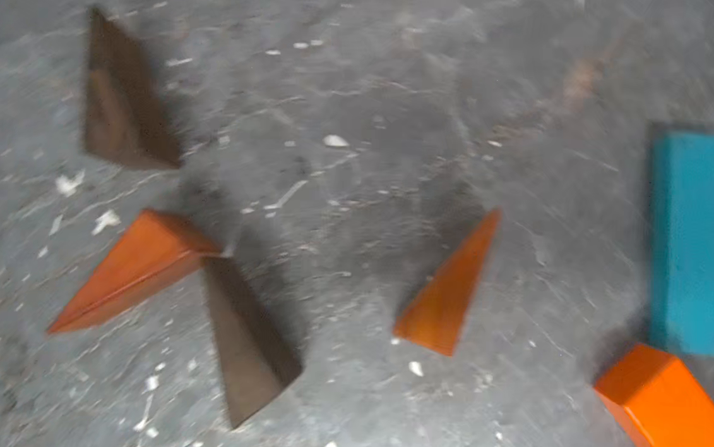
Of the surface at (553, 25) and the surface at (713, 255), the camera is closer to the surface at (713, 255).
In this image, the depth of the surface at (247, 75) is roughly 8.4in.
The surface at (328, 267) is at a depth of 7.9in.
Judging by eye, the surface at (107, 62) is 7.4in from the camera.
The surface at (336, 208) has a depth from the camera of 7.9in.
The direct distance between the surface at (107, 62) and the surface at (713, 255) works out to 10.4in.
